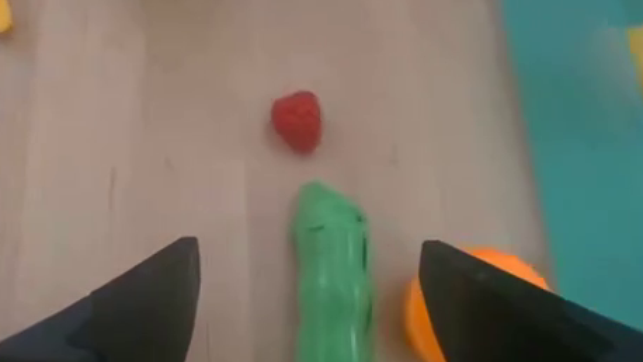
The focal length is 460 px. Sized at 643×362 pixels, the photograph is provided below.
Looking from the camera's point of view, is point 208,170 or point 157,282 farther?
point 208,170

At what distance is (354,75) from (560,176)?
0.110 metres

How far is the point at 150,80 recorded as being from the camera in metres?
0.207

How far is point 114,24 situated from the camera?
21.1 cm

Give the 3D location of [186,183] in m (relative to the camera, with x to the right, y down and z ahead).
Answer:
(-0.060, 0.001, 0.196)

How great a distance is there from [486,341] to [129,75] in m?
0.187

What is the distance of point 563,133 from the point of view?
228 millimetres

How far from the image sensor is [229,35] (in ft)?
0.736

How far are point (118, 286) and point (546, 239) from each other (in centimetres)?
21.3

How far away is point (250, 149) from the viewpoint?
0.208 metres

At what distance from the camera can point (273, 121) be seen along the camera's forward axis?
206 millimetres

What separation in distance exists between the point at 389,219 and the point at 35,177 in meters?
0.157

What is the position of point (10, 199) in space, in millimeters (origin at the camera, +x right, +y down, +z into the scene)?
(-129, 8, 175)

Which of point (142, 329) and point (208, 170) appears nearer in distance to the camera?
point (142, 329)

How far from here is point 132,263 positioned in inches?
7.07

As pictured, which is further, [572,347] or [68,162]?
[68,162]

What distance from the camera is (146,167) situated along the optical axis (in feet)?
0.634

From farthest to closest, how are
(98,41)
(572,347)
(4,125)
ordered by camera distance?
(98,41), (4,125), (572,347)

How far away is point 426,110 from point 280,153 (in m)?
0.080

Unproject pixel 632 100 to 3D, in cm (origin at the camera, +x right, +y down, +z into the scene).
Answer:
(12.2, -3.2, 19.4)

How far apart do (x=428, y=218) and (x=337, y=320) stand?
0.250 feet

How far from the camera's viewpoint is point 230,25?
0.226 meters

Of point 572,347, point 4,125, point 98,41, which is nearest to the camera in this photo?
point 572,347
